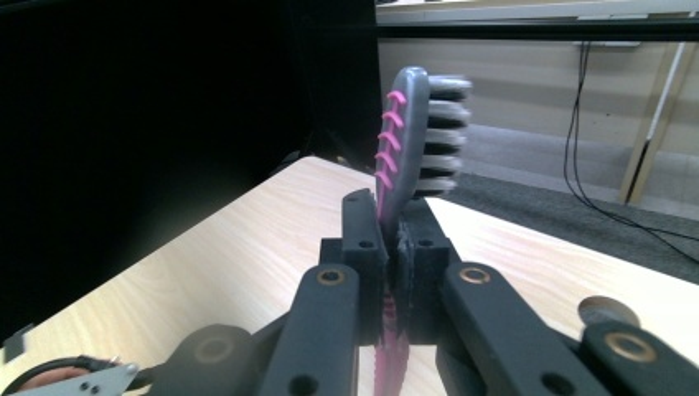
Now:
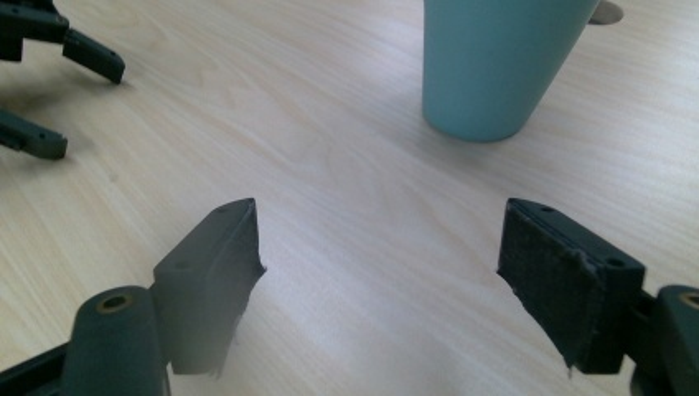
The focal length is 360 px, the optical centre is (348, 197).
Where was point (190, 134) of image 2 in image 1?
out of view
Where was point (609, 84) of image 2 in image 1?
out of view
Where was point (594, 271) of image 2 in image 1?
on the gripper
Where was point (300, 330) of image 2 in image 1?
out of view
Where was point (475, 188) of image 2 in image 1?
out of view
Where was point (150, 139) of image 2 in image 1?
out of view
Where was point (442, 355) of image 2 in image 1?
out of view
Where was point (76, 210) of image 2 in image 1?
out of view
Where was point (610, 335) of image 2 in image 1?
on the gripper
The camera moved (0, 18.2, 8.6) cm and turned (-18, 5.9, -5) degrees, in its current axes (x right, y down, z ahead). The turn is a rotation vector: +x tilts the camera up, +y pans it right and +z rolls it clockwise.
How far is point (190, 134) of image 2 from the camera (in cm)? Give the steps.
Same point in image 1: out of view, so can't triangulate
Depth by eye: about 23.9 cm
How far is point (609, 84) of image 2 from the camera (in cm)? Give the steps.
Same point in image 1: out of view, so can't triangulate
Depth by eye: about 24.8 cm
